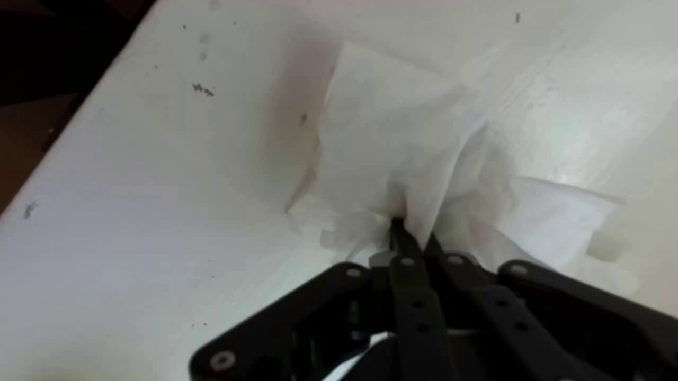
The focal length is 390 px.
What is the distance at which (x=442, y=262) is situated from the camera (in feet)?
0.42

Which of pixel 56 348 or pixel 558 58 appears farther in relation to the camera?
pixel 56 348

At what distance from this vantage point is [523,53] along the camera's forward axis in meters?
0.15

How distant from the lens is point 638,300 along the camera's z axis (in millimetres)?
210

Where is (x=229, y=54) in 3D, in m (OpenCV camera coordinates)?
(-0.041, -0.051, 0.142)

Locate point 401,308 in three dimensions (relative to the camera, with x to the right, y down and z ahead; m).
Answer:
(0.015, 0.028, 0.095)

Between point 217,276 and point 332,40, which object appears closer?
point 332,40

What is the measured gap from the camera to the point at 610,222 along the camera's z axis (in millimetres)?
188

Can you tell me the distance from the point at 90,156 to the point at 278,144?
7.2 centimetres

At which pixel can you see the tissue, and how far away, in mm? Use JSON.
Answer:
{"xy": [386, 121], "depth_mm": 158}

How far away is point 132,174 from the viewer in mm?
154

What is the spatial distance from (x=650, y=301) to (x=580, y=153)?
106 millimetres

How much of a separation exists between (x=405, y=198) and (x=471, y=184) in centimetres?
3.1

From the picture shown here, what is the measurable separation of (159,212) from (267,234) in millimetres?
45

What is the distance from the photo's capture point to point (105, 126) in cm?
14.6

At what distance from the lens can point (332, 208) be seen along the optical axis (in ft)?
0.56

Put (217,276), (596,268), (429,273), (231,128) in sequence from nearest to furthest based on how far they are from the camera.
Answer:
1. (429,273)
2. (231,128)
3. (217,276)
4. (596,268)

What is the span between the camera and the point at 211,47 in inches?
5.54
